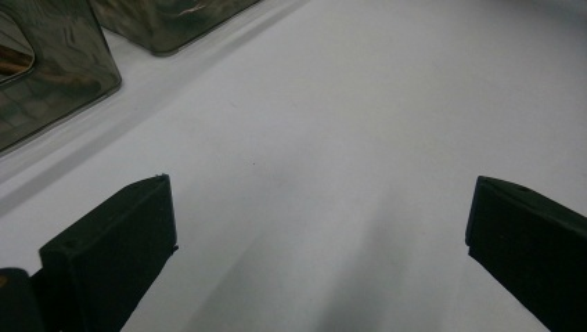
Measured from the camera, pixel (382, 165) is 16.6 centimetres away.
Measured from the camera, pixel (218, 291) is 11.9 centimetres away.
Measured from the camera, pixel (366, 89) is 20.4 centimetres away.
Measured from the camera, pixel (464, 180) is 16.5 centimetres away.
